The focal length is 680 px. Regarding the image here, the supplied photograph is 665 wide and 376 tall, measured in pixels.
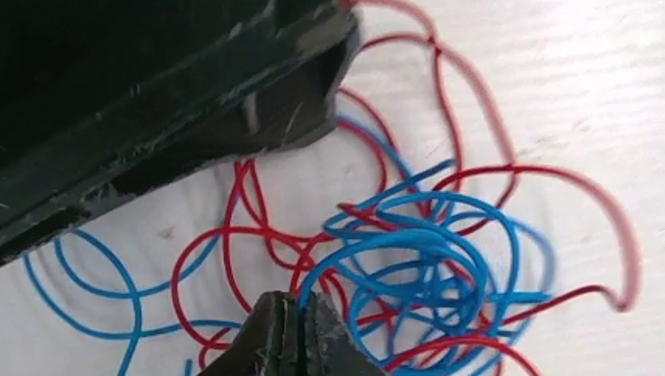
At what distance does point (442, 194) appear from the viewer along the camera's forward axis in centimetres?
20.7

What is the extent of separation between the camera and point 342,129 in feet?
0.69

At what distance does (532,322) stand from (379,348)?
4.9 cm

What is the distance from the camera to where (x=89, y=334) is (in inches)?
8.47

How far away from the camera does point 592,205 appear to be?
0.687 ft

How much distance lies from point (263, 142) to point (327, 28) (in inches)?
2.86

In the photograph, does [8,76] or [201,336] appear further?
[201,336]

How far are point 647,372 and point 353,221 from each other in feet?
0.34

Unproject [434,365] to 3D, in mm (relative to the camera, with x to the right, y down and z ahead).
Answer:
(32, 57, 213)

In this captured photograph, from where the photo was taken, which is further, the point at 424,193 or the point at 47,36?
the point at 424,193

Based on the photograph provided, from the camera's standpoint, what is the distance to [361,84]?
208mm

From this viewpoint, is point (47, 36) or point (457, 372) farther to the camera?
point (457, 372)

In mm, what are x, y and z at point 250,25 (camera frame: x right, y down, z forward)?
(-12, -23, 98)

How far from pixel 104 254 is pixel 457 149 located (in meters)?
0.12

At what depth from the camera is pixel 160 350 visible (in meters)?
0.22

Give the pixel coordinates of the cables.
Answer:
(420, 268)

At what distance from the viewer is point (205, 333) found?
21.5 centimetres

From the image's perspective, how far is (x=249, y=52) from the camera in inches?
3.99
